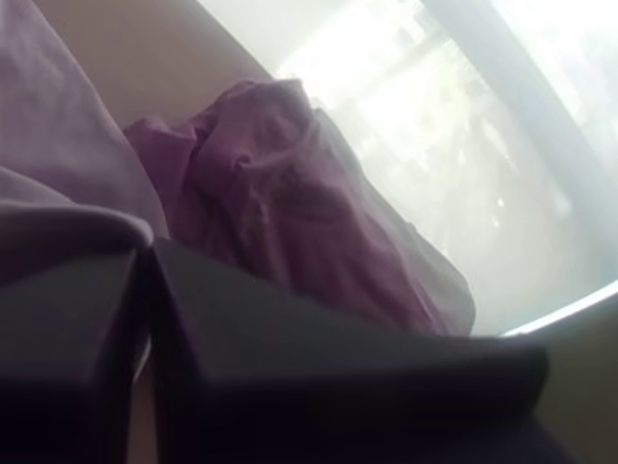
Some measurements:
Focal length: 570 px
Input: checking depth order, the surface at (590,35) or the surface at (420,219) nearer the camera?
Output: The surface at (590,35).
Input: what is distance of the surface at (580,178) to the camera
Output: 76.0 cm.
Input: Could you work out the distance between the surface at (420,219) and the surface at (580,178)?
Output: 26.0 cm.
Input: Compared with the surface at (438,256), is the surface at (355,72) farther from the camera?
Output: Yep.
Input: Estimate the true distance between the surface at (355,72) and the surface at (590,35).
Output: 33.3 cm.
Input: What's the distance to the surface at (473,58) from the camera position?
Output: 71.2 cm.
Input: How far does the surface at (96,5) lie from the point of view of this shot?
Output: 45.1 cm.
